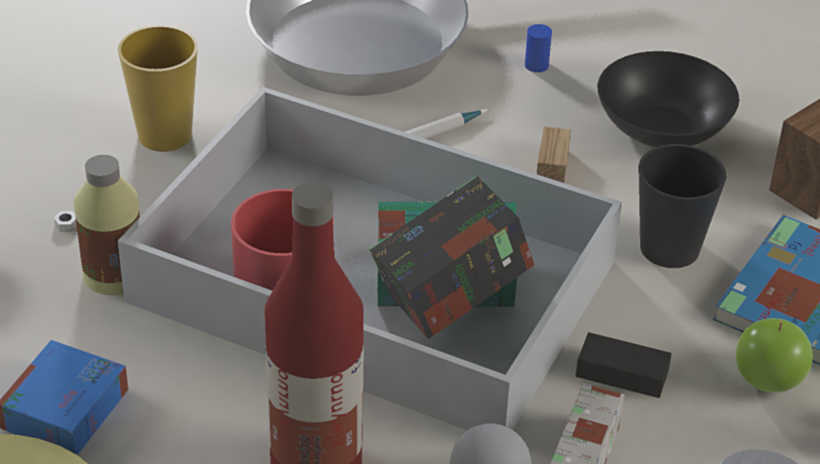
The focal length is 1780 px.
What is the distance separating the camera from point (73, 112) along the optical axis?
72.65 inches

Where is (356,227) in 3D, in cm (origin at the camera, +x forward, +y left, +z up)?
(171.6, 5.2, 0.4)

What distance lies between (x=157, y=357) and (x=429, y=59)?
1.538ft

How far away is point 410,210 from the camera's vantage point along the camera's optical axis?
1.619 m

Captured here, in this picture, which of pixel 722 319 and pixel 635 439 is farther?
pixel 722 319

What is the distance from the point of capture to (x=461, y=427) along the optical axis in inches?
60.08

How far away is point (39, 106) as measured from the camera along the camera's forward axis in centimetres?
185.1

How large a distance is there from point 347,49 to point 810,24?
52.3cm

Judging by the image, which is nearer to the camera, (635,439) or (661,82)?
(635,439)

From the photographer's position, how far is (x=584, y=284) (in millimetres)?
1606

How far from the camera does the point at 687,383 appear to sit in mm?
1574

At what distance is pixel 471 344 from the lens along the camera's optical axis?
1599mm

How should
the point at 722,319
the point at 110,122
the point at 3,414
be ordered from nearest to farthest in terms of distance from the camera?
1. the point at 3,414
2. the point at 722,319
3. the point at 110,122

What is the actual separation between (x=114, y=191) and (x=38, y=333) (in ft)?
0.484

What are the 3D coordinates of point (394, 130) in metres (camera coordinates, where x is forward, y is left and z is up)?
(1.714, 0.015, 0.097)

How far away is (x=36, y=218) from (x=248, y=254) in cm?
26.8

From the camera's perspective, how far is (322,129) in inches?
68.92
